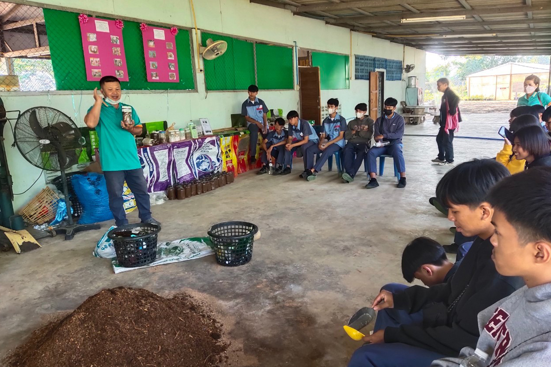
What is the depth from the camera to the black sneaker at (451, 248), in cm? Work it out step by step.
Edges: (442, 246), (458, 246)
Actual size parallel to the image plane ≈ 12.8 cm
Apparent size = 458 − 442 = 16 px
Focal length ≈ 380 px
Distance = focal length × actual size / apparent size = 380 × 12.8 / 16 = 304.0 cm
